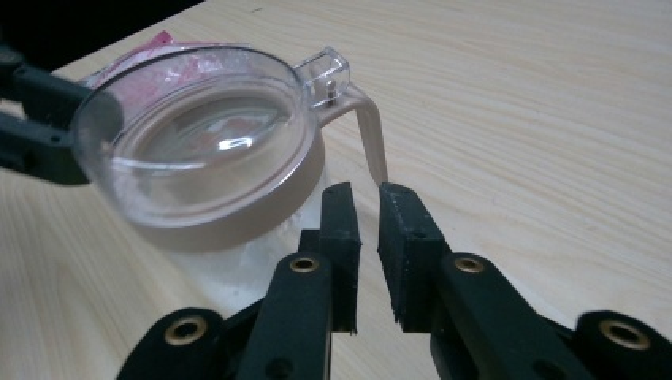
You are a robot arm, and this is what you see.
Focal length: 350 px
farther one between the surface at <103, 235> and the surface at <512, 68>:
The surface at <512, 68>.
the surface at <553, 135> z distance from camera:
229 millimetres.
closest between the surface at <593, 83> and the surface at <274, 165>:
The surface at <274, 165>.
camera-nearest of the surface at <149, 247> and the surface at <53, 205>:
The surface at <149, 247>.
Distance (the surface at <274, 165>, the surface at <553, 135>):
211 millimetres.
